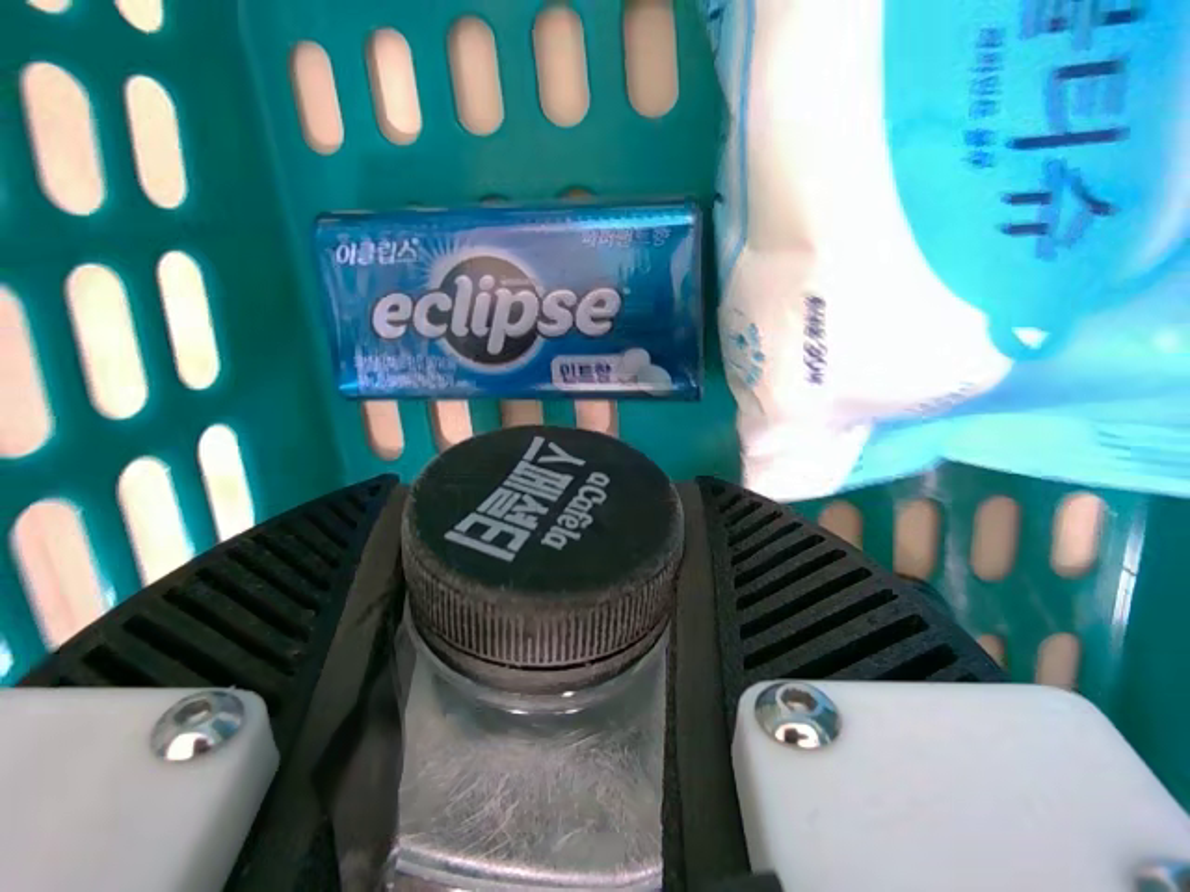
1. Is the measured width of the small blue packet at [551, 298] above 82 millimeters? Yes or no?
no
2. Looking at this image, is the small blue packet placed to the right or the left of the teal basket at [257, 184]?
right
